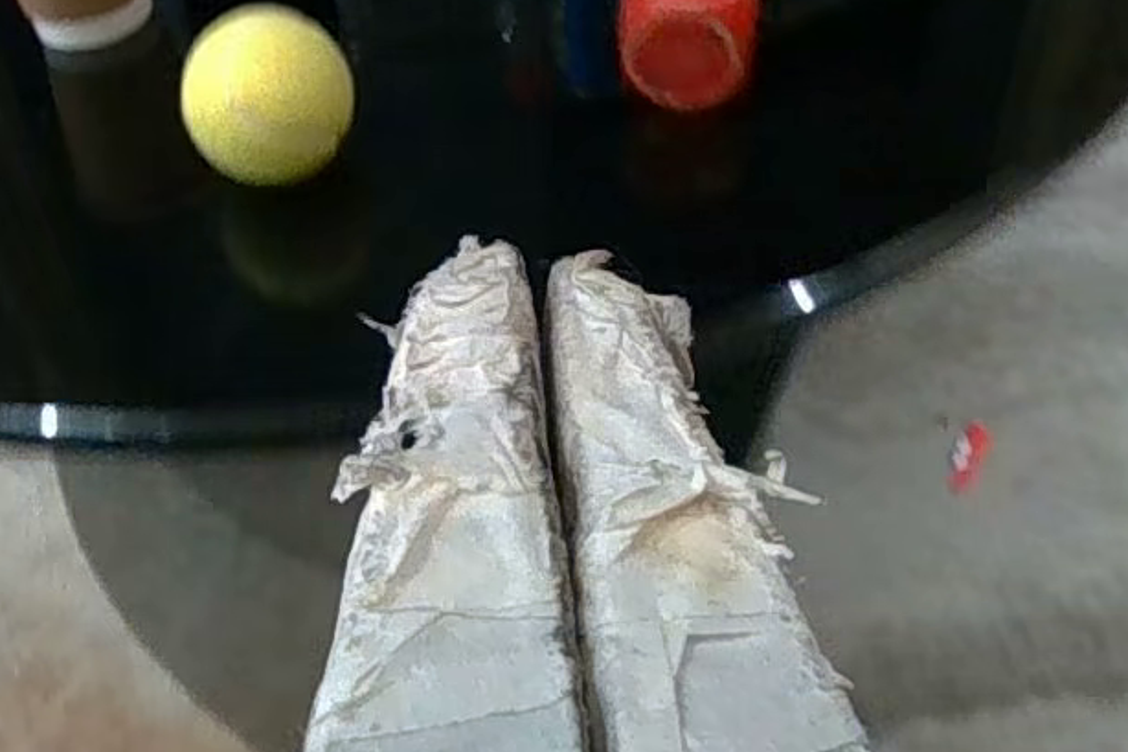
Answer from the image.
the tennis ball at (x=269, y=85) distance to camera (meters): 0.43
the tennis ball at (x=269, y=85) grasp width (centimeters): 6
